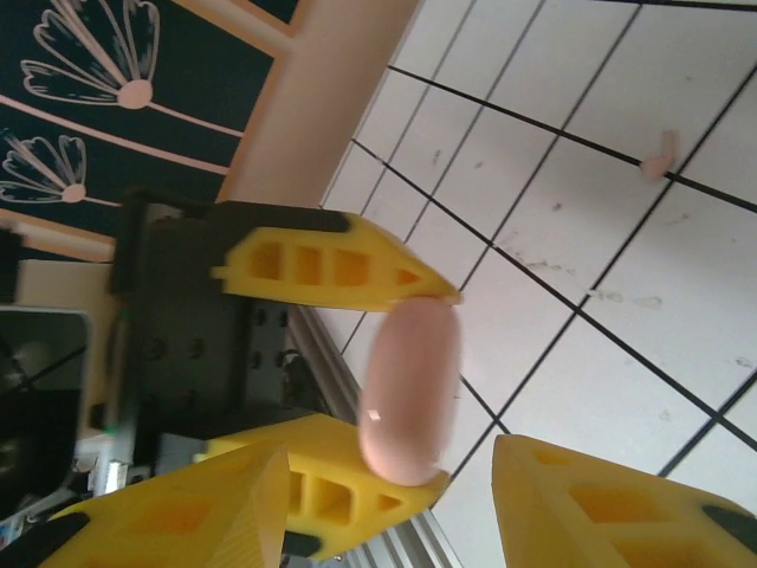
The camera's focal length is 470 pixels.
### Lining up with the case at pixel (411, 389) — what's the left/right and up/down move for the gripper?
0.5 centimetres to the right, 0.4 centimetres up

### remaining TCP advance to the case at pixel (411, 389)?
Around 1.7 centimetres

